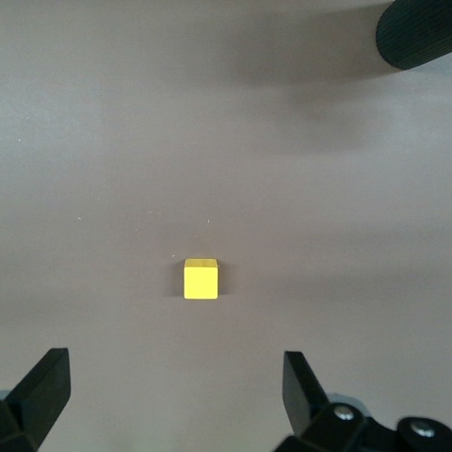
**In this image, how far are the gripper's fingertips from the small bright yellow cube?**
36.9 centimetres

